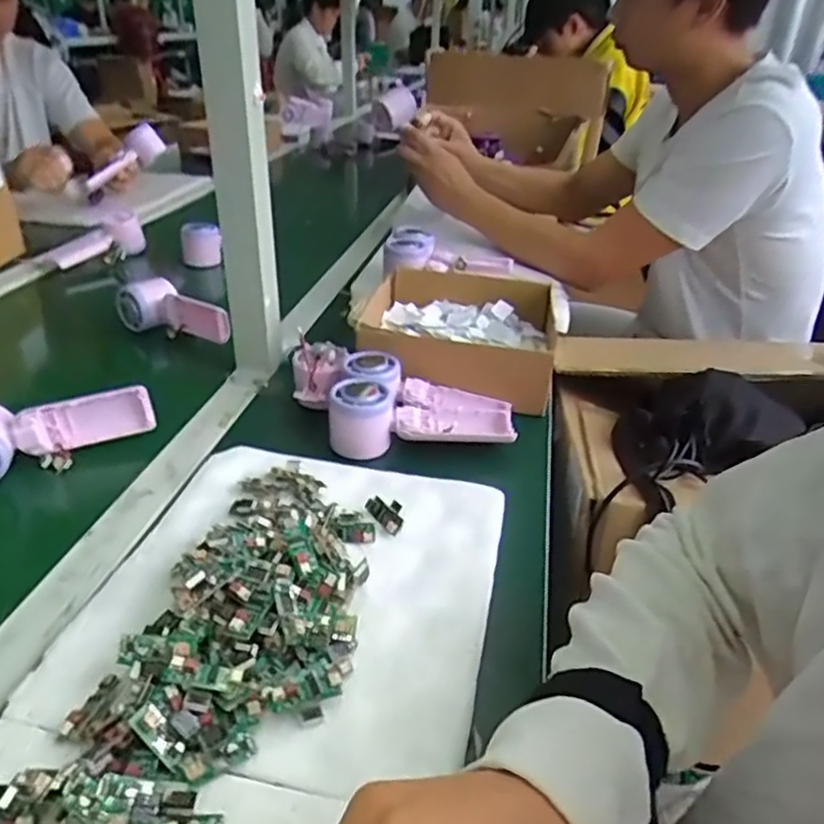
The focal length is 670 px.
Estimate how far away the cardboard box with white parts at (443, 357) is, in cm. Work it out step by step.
Opposite edges: (355, 326), (553, 353)
Real size ~ 22.4 cm
Apparent size = sqrt((553 - 355)**2 + (353 - 326)**2) = 200 px
Distance = focal length * real size / apparent size = 670 * 22.4 / 200 = 75.0 cm
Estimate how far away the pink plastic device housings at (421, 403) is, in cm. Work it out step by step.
Opposite edges: (329, 427), (510, 405)
Real size ~ 17.1 cm
Apparent size = sqrt((510 - 329)**2 + (427 - 405)**2) = 182 px
Distance = focal length * real size / apparent size = 670 * 17.1 / 182 = 63.0 cm
